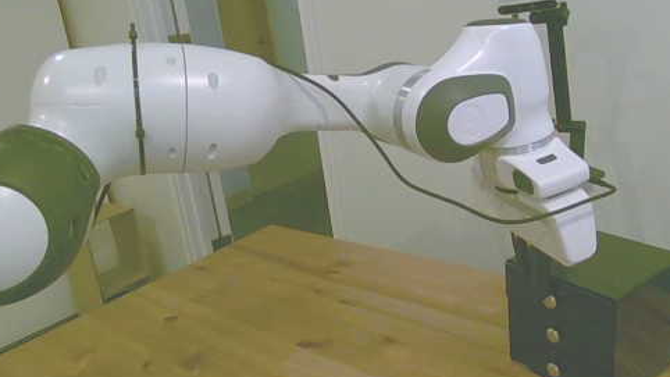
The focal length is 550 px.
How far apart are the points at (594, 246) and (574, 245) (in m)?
0.023
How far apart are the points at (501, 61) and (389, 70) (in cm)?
12.9
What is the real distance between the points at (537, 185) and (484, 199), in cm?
16.6
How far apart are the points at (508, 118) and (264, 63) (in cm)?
24.1
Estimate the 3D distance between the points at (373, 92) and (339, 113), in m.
0.045
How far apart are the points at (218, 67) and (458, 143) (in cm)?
23.1
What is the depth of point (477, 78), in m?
0.526
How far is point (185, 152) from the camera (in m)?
0.443
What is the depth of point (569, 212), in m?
0.546
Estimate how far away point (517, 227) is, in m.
0.642
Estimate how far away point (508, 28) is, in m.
0.541
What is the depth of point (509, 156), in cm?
58.1
